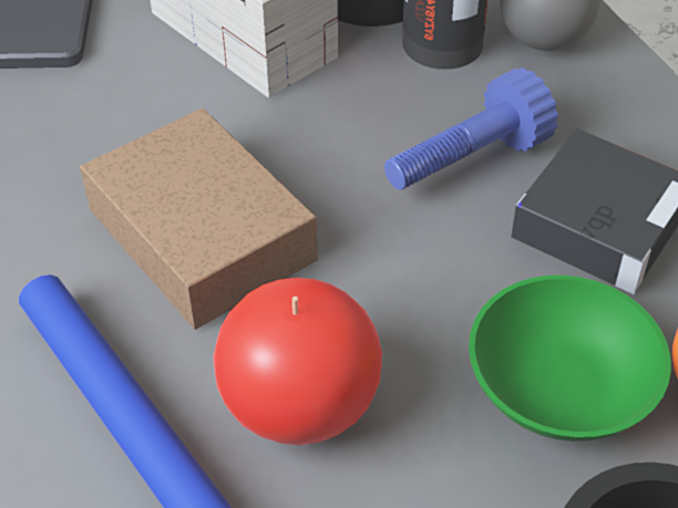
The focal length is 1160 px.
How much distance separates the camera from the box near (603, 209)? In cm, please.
64.6 centimeters
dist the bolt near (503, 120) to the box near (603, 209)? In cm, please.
8.8 centimeters
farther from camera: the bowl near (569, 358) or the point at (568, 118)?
the point at (568, 118)
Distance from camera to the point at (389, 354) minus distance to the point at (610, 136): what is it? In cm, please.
-11.2 centimeters
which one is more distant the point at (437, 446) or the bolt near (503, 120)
the bolt near (503, 120)
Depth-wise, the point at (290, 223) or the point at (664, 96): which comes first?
the point at (290, 223)
